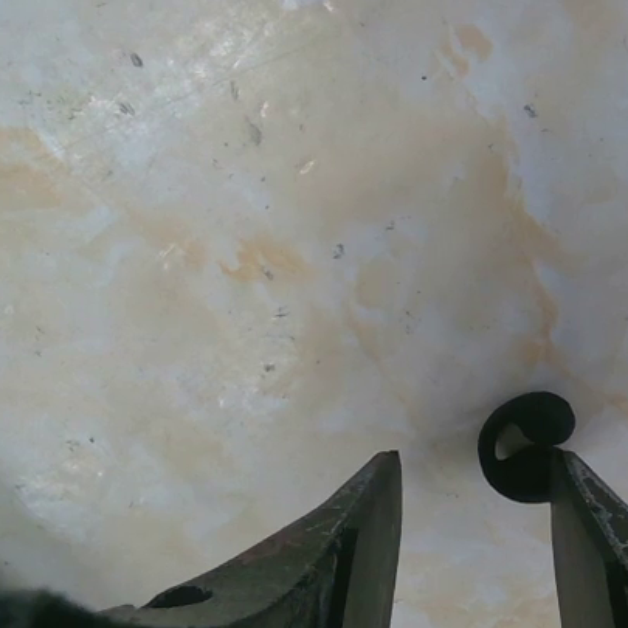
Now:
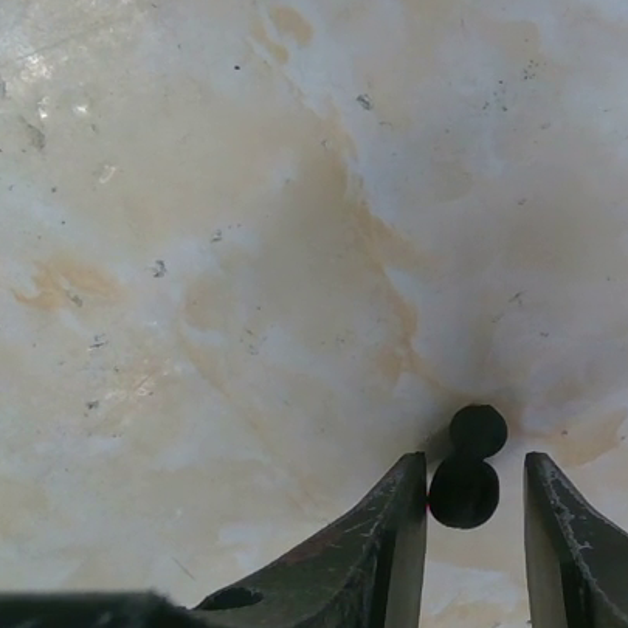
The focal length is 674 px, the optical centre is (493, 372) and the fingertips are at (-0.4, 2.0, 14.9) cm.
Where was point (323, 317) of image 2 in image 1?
[473, 304]
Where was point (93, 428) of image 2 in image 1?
[268, 389]
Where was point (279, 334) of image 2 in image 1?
[433, 317]
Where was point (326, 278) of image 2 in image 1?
[480, 268]
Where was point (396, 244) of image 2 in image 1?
[545, 241]
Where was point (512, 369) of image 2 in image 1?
out of view
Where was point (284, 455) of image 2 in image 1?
[425, 428]
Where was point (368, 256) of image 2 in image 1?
[519, 251]
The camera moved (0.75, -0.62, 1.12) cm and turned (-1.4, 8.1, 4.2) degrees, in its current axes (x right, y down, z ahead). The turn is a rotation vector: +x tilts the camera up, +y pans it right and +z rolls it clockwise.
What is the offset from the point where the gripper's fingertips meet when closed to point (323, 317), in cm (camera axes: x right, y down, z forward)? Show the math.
In image 1: (473, 304)
Lens distortion: small
With the camera's turn undone = (473, 304) rotated by (1.4, -8.1, -4.2) degrees = (371, 291)
Parallax in x = 371 − 323 = 48 px
Pixels from centre = 371 − 493 = -122 px
Depth = (focal length × move right − pixels from centre × move ahead) / parallax = (674 × 0.75 − (-122) × 1.12) / 48 = (505.5 − (-136.64)) / 48 = 642.14 / 48 = 13.4 cm
Right of the camera = (x − centre x) × depth / focal length = (323 − 493) × 13.4 / 674 = -3.4 cm
Down from the camera = (y − centre y) × depth / focal length = (317 − 372) × 13.4 / 674 = -1.1 cm
Offset = (right, down, depth) − fingertips = (-3.4, -1.1, 13.4) − (-0.4, 2.0, 14.9) = (-3.0, -3.1, -1.5) cm
Between the fingers? no
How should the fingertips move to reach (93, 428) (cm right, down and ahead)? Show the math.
In image 1: (268, 389)
Lens distortion: small
With the camera's turn undone = (268, 389) rotated by (1.4, -8.1, -4.2) degrees = (158, 394)
Parallax in x = 158 − 93 = 65 px
Pixels from centre = 158 − 493 = -335 px
Depth = (focal length × move right − pixels from centre × move ahead) / parallax = (674 × 0.75 − (-335) × 1.12) / 65 = (505.5 − (-375.2)) / 65 = 880.7 / 65 = 13.5 cm
Right of the camera = (x − centre x) × depth / focal length = (93 − 493) × 13.5 / 674 = -8.0 cm
Down from the camera = (y − centre y) × depth / focal length = (428 − 372) × 13.5 / 674 = 1.1 cm
Offset = (right, down, depth) − fingertips = (-8.0, 1.1, 13.5) − (-0.4, 2.0, 14.9) = (-7.6, -0.9, -1.4) cm
Between the fingers? no
